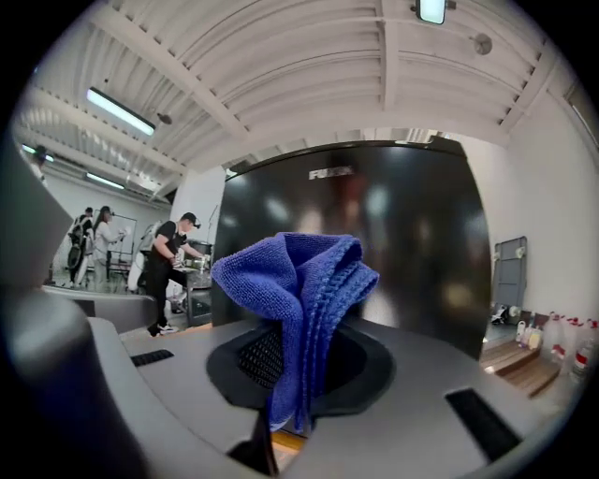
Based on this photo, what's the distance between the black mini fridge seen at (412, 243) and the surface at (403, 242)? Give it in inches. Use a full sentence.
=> The black mini fridge seen at (412, 243) and the surface at (403, 242) are 0.3in apart.
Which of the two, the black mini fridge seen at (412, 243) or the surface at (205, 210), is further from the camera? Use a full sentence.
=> Ranking the black mini fridge seen at (412, 243) and the surface at (205, 210) by depth, the farther comes out as the surface at (205, 210).
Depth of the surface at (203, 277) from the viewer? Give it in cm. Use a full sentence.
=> Along the camera's viewing axis, the surface at (203, 277) is 138.2cm out.
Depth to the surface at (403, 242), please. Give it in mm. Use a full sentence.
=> The camera sees the surface at (403, 242) at a depth of 113mm.
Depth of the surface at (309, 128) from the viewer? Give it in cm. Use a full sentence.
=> The distance between the lens and the surface at (309, 128) is 146.6cm.
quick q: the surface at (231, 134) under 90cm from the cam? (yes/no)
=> No
